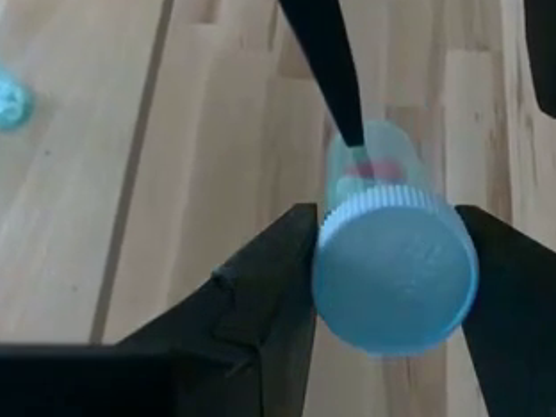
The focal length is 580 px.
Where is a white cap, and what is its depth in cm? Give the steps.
Position in the image: (396, 255)
Edges: (394, 186), (394, 353)
Apparent span = 353 - 186 = 167 px
Physical span ≈ 2.7 cm
Distance = focal length * physical span / apparent span = 580 * 2.7 / 167 = 9.4 cm
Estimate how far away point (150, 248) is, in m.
0.383
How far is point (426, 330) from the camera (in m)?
0.090
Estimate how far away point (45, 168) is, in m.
0.251
